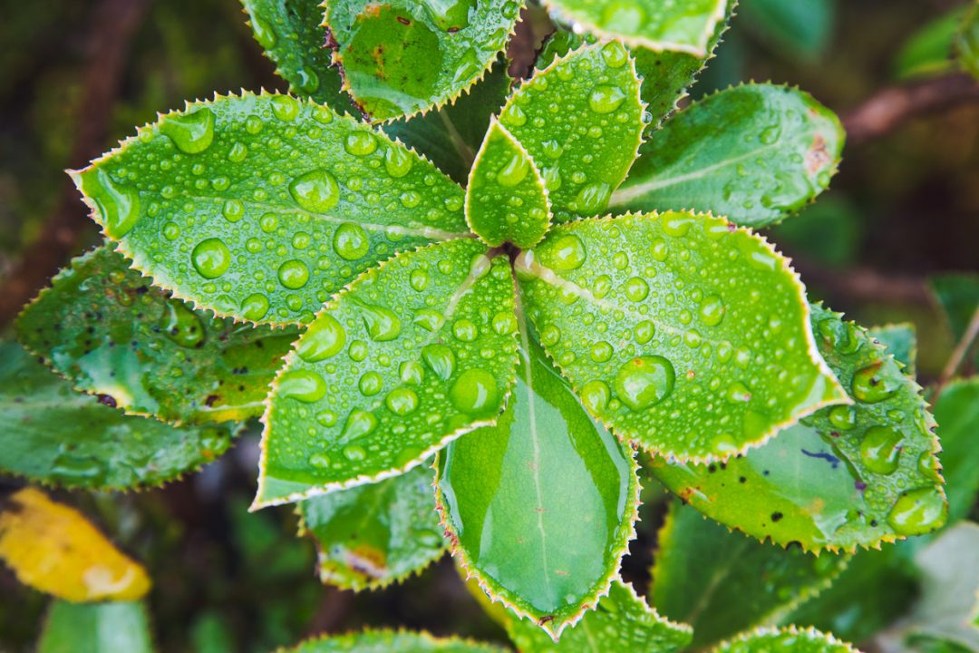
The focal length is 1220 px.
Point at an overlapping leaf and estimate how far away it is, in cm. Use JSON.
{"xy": [266, 202], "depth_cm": 9.9}
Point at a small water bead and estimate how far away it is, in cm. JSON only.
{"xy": [644, 382], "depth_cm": 9.8}
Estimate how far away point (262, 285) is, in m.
0.099
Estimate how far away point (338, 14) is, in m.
0.101
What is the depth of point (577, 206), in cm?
10.3
